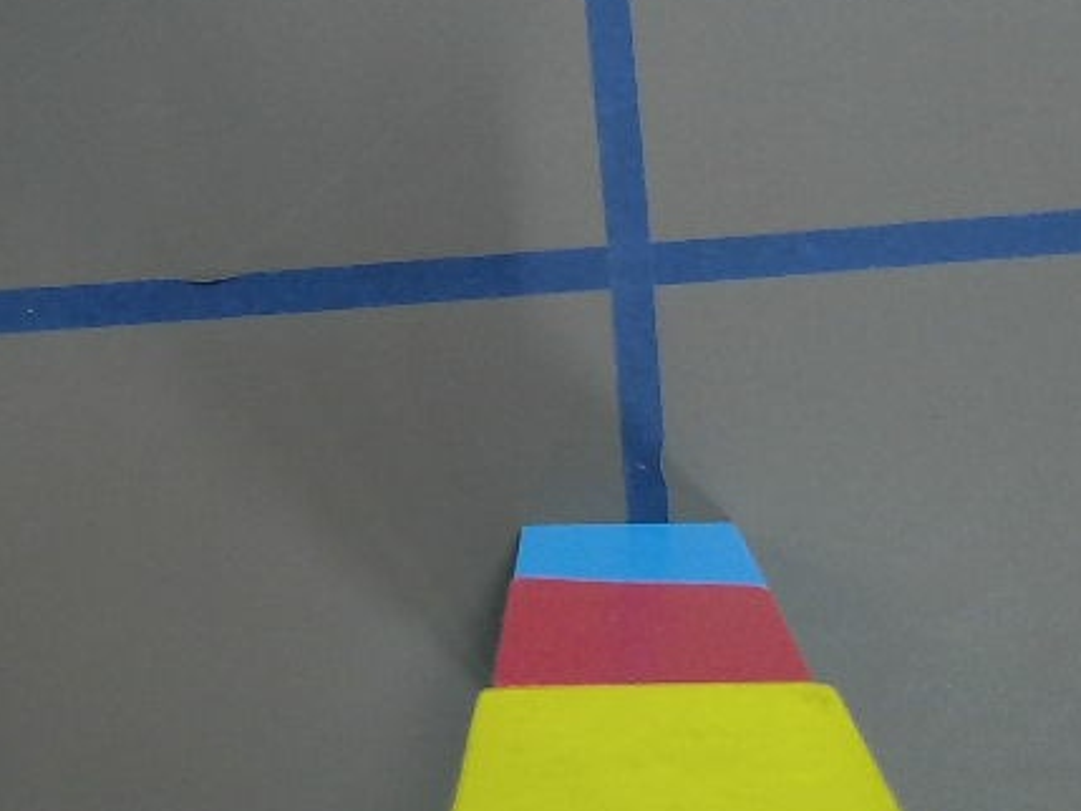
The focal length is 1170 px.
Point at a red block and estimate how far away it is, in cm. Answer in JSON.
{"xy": [570, 630], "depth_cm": 20.3}
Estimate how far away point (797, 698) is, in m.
0.167
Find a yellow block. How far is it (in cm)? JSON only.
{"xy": [689, 787], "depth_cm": 14.5}
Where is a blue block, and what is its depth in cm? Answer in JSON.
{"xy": [543, 560], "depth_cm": 24.7}
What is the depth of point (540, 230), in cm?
26.9
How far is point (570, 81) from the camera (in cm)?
26.7
